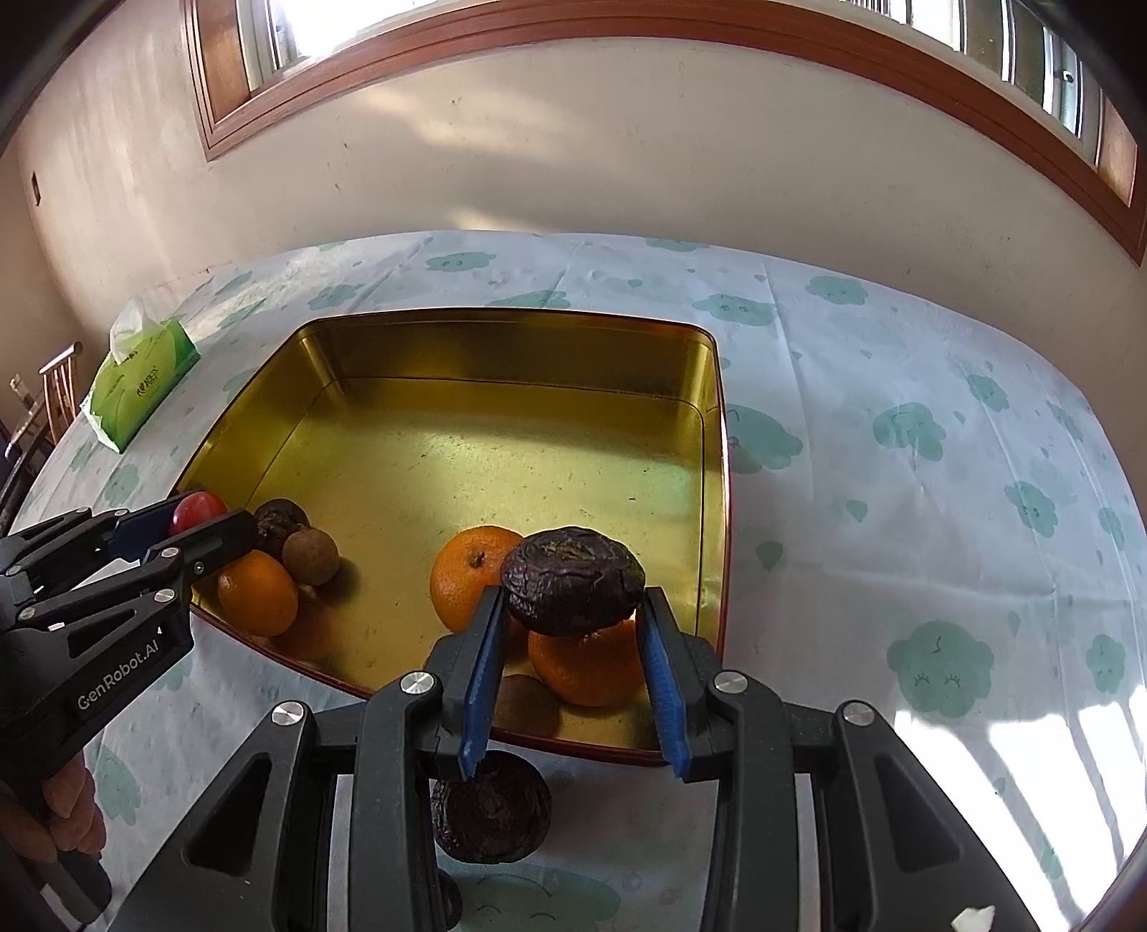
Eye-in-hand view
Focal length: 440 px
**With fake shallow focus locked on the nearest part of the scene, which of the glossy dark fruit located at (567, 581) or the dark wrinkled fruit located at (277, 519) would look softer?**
the dark wrinkled fruit

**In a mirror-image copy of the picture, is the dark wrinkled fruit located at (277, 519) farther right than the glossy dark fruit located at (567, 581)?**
yes

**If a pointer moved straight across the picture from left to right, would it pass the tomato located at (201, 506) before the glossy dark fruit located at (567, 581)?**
yes

